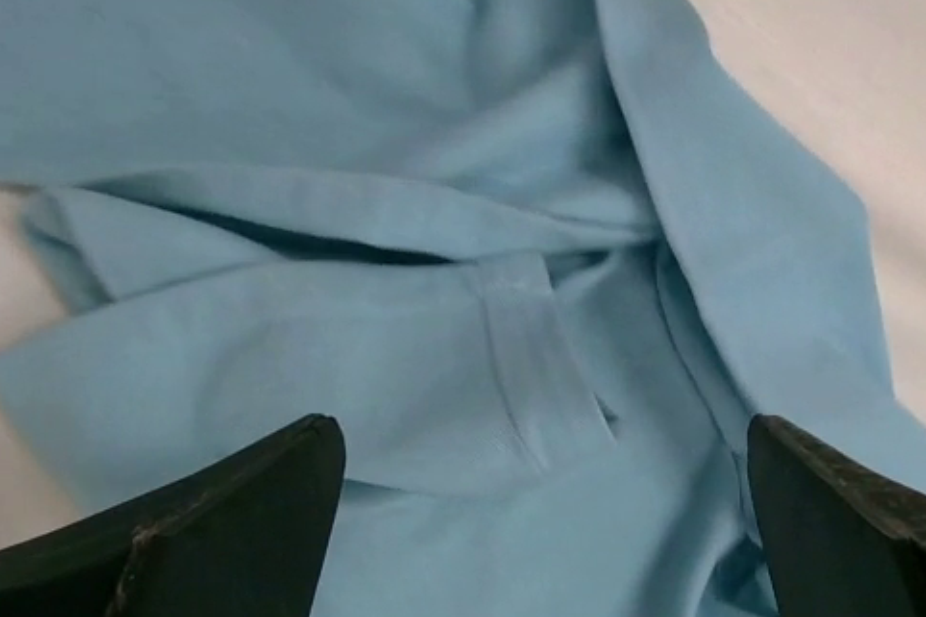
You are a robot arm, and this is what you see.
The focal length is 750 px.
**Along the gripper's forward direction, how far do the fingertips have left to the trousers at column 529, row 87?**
around 21.7 centimetres

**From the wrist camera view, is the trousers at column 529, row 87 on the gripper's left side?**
yes

